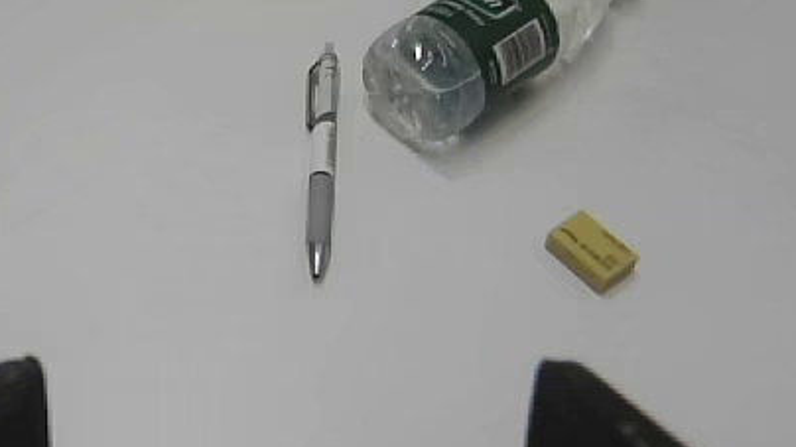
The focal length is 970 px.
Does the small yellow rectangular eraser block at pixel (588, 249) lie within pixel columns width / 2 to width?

yes

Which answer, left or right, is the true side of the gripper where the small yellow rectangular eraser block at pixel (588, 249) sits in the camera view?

right

